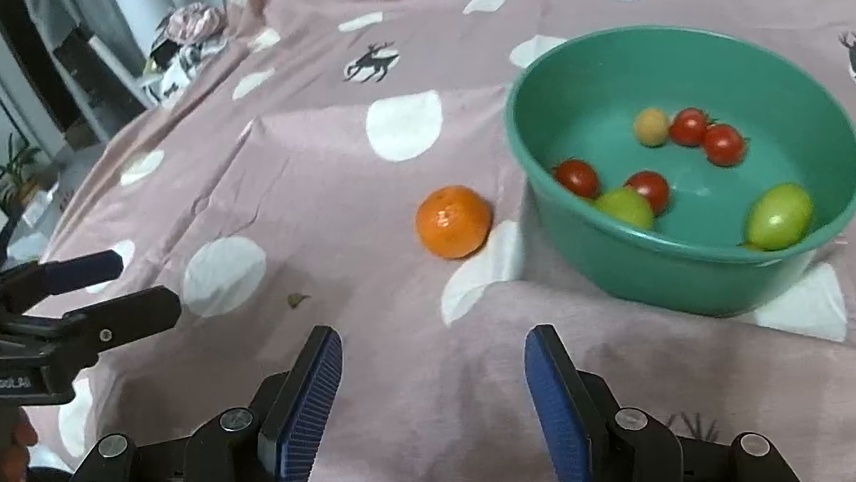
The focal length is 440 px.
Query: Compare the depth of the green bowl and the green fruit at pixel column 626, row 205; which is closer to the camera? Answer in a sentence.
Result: In this photo, of the green bowl and the green fruit at pixel column 626, row 205, the one closer to the camera is the green fruit.
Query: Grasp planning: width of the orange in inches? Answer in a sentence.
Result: The width across the orange works out to 1.7 inches.
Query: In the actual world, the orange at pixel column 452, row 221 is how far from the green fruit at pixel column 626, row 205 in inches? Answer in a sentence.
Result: The real-world distance between the orange at pixel column 452, row 221 and the green fruit at pixel column 626, row 205 is approximately 3.8 inches.
